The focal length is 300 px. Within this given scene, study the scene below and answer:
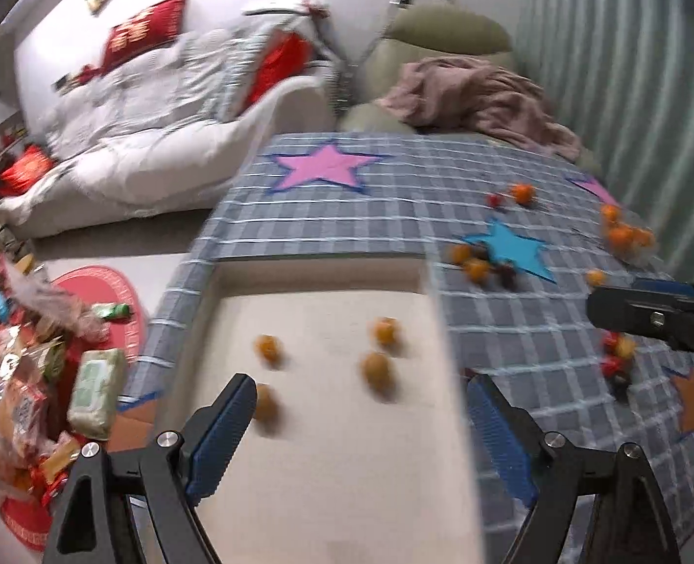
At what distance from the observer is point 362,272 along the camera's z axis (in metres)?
0.283

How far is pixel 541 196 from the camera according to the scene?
0.429m

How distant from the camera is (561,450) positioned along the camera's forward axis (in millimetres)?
57

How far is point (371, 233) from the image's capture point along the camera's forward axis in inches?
13.74

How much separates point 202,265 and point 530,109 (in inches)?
40.69

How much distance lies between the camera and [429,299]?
0.273 meters

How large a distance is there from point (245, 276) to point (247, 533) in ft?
0.754

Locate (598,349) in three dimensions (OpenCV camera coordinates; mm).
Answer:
(258, 67, 224)

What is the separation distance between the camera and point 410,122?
83.1 cm

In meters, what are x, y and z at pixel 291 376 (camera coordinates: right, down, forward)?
(-0.044, 0.073, 0.224)

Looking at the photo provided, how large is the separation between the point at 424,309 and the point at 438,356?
0.051m

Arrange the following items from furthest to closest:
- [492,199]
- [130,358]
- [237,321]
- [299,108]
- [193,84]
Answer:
1. [193,84]
2. [299,108]
3. [130,358]
4. [492,199]
5. [237,321]

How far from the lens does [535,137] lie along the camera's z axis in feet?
2.588

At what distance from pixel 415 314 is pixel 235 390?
19.8 centimetres

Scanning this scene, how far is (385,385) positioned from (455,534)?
125mm

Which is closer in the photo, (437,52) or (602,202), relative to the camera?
(602,202)

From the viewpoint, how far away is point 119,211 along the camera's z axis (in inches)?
43.69

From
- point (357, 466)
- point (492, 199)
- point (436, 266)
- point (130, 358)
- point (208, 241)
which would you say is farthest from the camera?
point (130, 358)

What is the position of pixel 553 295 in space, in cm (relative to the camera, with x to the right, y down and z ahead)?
(22.6, 1.3, 27.6)

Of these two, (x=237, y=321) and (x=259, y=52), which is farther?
(x=259, y=52)

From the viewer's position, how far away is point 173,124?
1.143 metres

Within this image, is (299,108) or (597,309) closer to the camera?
(597,309)

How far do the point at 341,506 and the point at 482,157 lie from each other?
0.602m
